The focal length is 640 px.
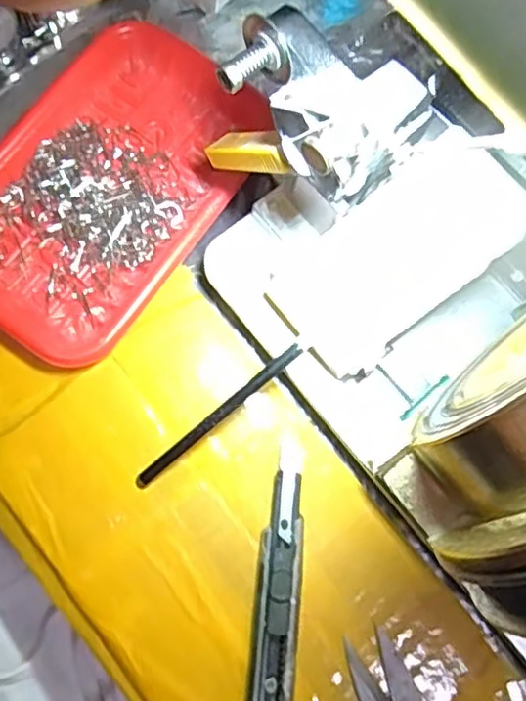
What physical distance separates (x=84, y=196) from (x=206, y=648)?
8.27 inches

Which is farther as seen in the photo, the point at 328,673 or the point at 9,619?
the point at 9,619

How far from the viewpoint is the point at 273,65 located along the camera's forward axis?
0.651ft

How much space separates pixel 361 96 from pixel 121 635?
0.761 feet

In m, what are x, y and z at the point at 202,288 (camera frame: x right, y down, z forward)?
(-0.030, -0.031, 0.311)

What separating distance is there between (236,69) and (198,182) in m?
0.136

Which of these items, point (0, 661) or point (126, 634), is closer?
point (126, 634)

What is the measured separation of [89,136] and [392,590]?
257 mm

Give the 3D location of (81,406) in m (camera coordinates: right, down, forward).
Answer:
(-0.082, 0.024, 0.289)

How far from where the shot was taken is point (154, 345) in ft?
0.996

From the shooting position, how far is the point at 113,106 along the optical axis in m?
0.329

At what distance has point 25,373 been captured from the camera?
294 millimetres

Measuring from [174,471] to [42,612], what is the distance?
0.395 ft

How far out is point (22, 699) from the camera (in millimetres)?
331

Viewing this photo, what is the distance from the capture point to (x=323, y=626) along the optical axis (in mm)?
284

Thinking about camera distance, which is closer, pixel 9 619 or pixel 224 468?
pixel 224 468

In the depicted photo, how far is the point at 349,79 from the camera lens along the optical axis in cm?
19.2

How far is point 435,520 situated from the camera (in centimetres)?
16.7

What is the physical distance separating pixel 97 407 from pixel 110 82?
0.175m

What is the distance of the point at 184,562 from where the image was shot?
11.24 inches

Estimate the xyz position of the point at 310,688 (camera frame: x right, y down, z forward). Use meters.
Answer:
(0.018, 0.132, 0.279)
